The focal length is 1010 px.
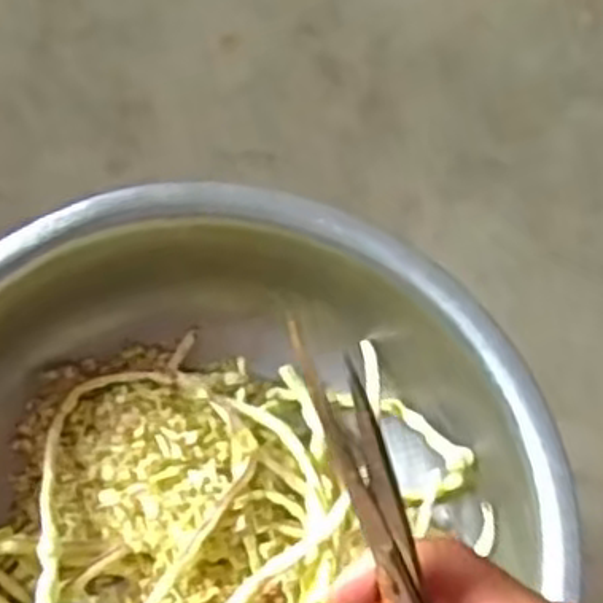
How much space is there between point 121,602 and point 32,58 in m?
0.739

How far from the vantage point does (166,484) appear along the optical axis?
1.699 feet

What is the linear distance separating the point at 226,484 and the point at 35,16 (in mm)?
758

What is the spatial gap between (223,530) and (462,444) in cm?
13.4

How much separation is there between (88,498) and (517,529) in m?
0.223

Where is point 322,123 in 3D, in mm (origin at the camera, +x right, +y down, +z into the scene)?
(21, -184, 1085)

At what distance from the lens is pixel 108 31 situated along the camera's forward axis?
1.118m

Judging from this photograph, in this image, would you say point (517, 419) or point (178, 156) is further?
point (178, 156)

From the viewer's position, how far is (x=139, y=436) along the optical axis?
53.4 cm

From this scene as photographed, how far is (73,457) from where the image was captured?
543 mm

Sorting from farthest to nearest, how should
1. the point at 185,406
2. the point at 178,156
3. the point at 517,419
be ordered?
the point at 178,156, the point at 185,406, the point at 517,419

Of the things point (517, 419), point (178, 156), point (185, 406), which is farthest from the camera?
point (178, 156)

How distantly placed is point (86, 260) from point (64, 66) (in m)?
0.644

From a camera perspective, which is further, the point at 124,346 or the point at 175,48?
the point at 175,48

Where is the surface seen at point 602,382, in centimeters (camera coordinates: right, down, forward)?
(28.6, 7.9, 97.4)

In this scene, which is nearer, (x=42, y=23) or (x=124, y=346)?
(x=124, y=346)

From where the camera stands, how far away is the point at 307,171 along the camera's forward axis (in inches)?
41.56

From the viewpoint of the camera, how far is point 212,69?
1.107m

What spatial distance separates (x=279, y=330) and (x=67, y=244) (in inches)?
5.29

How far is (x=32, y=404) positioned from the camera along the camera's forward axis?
1.805 feet

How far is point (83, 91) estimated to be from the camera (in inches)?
42.69

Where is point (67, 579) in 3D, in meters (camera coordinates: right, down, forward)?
(-0.120, 0.143, 0.504)

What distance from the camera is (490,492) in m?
0.514
